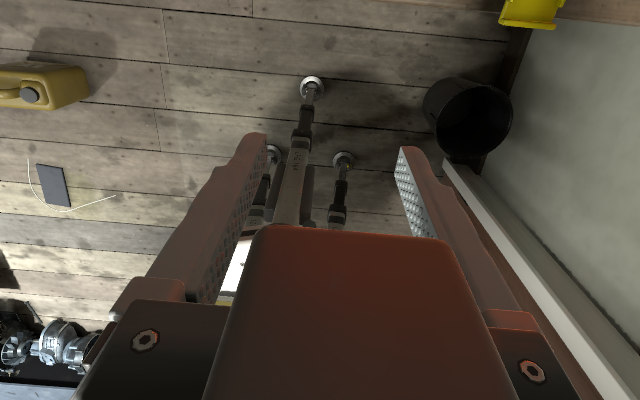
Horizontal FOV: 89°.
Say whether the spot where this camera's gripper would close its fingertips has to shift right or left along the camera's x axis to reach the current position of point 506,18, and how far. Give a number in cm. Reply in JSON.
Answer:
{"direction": "right", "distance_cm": 15.7}

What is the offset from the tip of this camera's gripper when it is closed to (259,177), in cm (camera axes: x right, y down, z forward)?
(-3.4, 1.3, -1.5)

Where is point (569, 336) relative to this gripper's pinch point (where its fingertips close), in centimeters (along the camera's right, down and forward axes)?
(49.1, 29.5, 48.8)

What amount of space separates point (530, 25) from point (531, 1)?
0.064ft

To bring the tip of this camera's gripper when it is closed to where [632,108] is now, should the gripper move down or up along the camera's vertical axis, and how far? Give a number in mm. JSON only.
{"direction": "up", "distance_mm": 170}

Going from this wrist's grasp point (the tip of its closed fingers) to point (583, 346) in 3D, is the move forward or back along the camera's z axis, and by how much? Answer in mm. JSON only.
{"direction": "forward", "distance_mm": 453}

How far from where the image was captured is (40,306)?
1.938 m

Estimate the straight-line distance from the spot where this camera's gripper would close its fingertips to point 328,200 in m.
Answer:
1.347

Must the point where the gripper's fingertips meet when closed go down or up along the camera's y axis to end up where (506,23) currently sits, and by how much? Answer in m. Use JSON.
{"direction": "up", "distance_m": 0.130}

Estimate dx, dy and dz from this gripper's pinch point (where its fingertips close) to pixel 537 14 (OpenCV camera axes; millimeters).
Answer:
(185, -140, 121)

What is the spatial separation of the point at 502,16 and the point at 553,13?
43 millimetres

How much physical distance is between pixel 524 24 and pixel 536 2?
0.066 ft

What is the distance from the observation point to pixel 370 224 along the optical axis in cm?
157.3

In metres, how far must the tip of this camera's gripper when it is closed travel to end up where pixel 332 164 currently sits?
1.248

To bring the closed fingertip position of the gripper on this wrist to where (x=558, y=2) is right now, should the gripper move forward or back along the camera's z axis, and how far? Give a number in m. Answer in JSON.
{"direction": "forward", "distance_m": 0.114}

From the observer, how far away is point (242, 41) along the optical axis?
46.83 inches

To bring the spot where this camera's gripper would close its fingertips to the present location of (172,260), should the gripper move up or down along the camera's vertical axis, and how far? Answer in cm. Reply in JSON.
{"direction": "down", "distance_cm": 3.9}

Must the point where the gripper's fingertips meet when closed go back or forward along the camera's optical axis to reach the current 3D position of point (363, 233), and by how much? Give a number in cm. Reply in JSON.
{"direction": "back", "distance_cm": 11.6}

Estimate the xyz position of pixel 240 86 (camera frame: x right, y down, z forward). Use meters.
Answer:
(-0.307, -0.439, 1.269)

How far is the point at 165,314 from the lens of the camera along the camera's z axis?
6.1 cm
